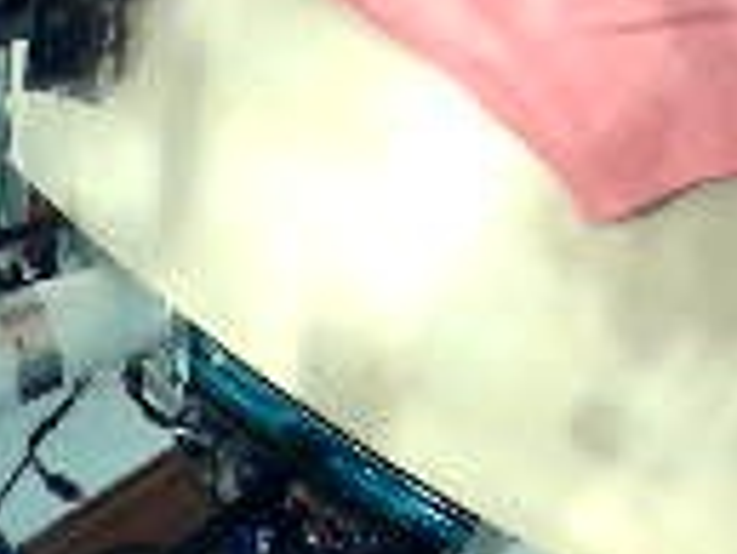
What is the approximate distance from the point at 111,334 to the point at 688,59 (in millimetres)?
445

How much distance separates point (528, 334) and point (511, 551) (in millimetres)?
165

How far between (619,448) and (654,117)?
0.454ft

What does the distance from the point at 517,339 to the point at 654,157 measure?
0.094 m

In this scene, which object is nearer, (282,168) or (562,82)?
(562,82)

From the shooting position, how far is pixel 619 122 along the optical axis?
131mm

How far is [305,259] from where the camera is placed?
0.243m

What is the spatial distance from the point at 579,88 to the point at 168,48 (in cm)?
27.4

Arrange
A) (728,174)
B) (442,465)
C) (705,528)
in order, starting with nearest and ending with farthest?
(728,174)
(705,528)
(442,465)

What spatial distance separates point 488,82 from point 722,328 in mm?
131

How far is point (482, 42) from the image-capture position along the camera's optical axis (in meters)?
0.159

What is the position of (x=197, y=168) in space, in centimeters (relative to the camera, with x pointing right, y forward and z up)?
(-11.4, 28.5, 7.3)

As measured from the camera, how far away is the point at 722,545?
13.1 centimetres

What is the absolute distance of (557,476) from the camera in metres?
0.179

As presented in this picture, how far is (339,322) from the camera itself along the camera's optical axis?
0.782ft

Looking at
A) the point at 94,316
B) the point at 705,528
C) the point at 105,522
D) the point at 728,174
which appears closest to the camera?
the point at 728,174

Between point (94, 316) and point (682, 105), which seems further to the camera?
point (94, 316)

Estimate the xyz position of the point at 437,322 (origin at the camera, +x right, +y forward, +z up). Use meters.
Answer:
(0.032, 0.201, -0.021)

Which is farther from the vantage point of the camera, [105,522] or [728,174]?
[105,522]

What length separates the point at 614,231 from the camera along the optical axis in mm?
146

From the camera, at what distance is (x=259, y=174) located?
25.0 centimetres

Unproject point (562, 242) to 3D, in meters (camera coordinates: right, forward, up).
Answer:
(0.075, 0.159, 0.015)

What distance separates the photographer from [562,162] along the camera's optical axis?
142mm
